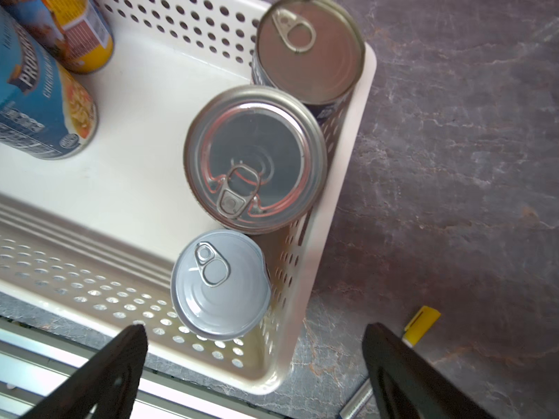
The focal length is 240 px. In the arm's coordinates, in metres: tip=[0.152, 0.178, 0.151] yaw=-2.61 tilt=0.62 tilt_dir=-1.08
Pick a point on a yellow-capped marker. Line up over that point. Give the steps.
Yellow-capped marker: pixel (428, 315)
Going straight down, the gripper lands at: (248, 297)
Offset right in the image ≈ 0.181 m
Offset up in the image ≈ -0.026 m
Image right, in the arm's axes = (cos(yaw), sin(yaw)) = (cos(-2.61), sin(-2.61)) = (-0.862, -0.507)
Image up, in the arm's axes = (-sin(yaw), cos(yaw)) = (0.507, -0.862)
Move = offset right × image right + offset up × image up = 0.181 × (-0.862, -0.507) + (-0.026) × (0.507, -0.862) = (-0.169, -0.069) m
Target = tip + move = (0.152, 0.178) + (-0.169, -0.069) = (-0.017, 0.109) m
Distance to move = √((-0.169)² + (-0.069)²) = 0.183 m
Lined up before the move (within 0.02 m)? 0.183 ≥ 0.02, so no
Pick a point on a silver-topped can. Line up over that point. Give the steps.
Silver-topped can: pixel (221, 293)
Going straight down, the gripper lands at: (248, 297)
Offset right in the image ≈ -0.020 m
Offset up in the image ≈ 0.003 m
Image right, in the arm's axes = (cos(yaw), sin(yaw)) = (cos(-2.61), sin(-2.61)) = (-0.862, -0.507)
Image up, in the arm's axes = (-sin(yaw), cos(yaw)) = (0.507, -0.862)
Move = offset right × image right + offset up × image up = -0.020 × (-0.862, -0.507) + 0.003 × (0.507, -0.862) = (0.019, 0.008) m
Target = tip + move = (0.152, 0.178) + (0.019, 0.008) = (0.171, 0.186) m
Distance to move = √(0.019² + 0.008²) = 0.021 m
Lined up before the move (within 0.02 m)? 0.021 ≥ 0.02, so no
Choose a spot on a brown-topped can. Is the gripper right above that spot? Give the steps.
Brown-topped can: pixel (310, 45)
Going straight down, the gripper lands at: (248, 297)
Offset right in the image ≈ 0.038 m
Offset up in the image ≈ 0.157 m
Image right, in the arm's axes = (cos(yaw), sin(yaw)) = (cos(-2.61), sin(-2.61)) = (-0.862, -0.507)
Image up, in the arm's axes = (-sin(yaw), cos(yaw)) = (0.507, -0.862)
Move = offset right × image right + offset up × image up = 0.038 × (-0.862, -0.507) + 0.157 × (0.507, -0.862) = (0.047, -0.155) m
Target = tip + move = (0.152, 0.178) + (0.047, -0.155) = (0.199, 0.023) m
Distance to move = √(0.047² + (-0.155)²) = 0.162 m
Lined up (within 0.02 m)? 0.162 ≥ 0.02, so no
